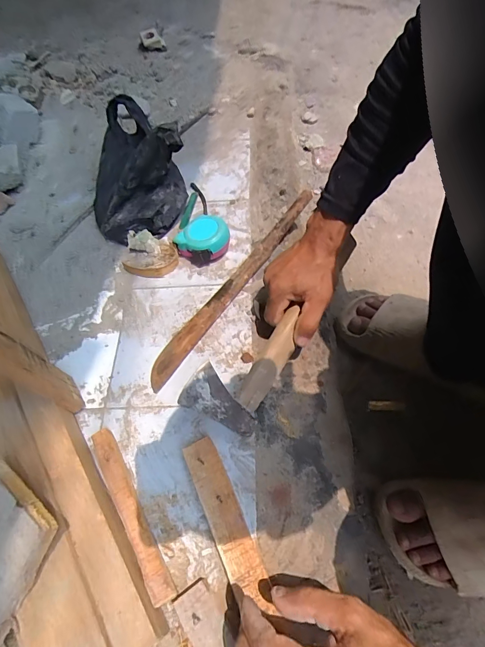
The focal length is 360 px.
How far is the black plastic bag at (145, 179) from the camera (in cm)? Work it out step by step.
Endpoints: (132, 98), (112, 242)
Actual size ≈ 26.2 cm
Apparent size = √((132 - 112)² + (242 - 98)²) = 145 px
Depth = focal length × actual size / apparent size = 360 × 26.2 / 145 = 65.0 cm
